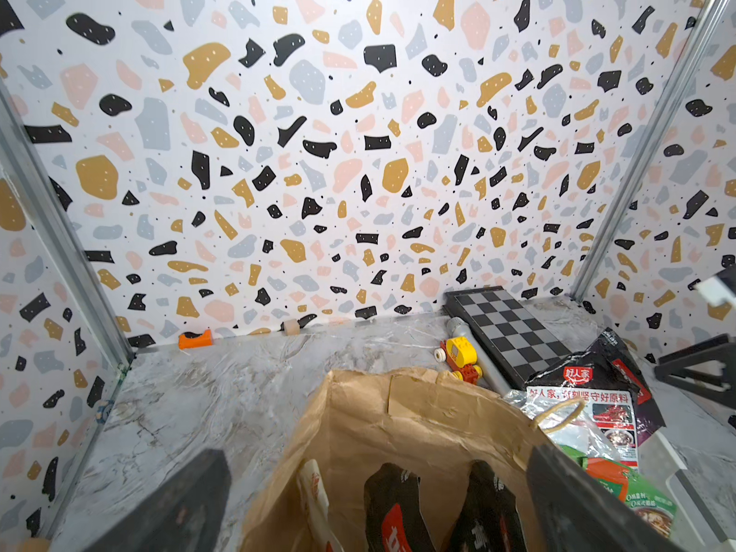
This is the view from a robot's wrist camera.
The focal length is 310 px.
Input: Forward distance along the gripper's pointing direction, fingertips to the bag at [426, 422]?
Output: around 12.9 cm
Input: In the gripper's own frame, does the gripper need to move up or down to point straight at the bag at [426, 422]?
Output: down
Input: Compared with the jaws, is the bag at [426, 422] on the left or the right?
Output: right
